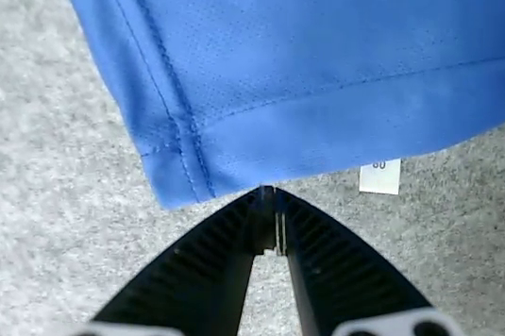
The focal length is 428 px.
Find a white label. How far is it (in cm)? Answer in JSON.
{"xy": [380, 175], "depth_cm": 16.2}
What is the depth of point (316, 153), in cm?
14.5
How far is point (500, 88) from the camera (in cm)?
13.7
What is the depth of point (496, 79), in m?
0.14
